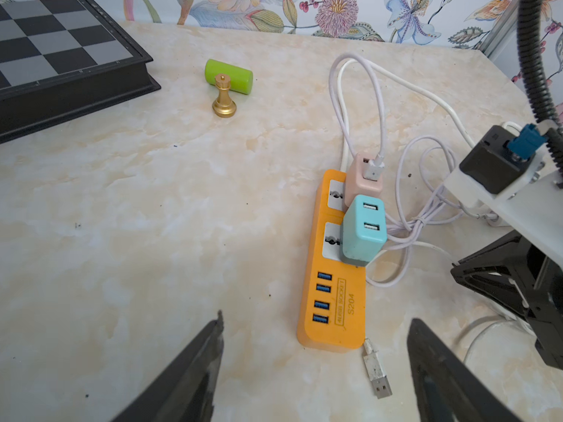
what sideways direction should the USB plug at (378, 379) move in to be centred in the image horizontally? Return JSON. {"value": "left"}
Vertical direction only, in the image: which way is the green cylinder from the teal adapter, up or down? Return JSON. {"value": "up"}
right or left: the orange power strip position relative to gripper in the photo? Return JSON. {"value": "right"}
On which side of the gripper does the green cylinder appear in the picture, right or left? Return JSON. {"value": "left"}
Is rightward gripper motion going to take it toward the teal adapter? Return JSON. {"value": true}
